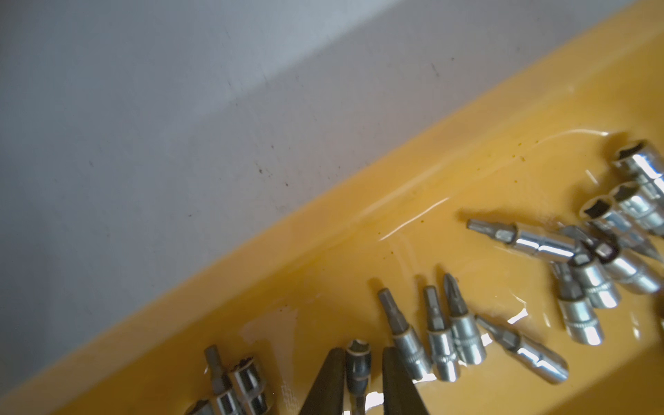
lateral move to align with the shallow yellow plastic storage box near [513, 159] (centimetres) = 7.3 right
Vertical end effector aim correction toward the shallow yellow plastic storage box (wrist cam) = up
the shallow yellow plastic storage box forward offset from the fingertips along the gripper's pointing direction (centimetres) = 3.7
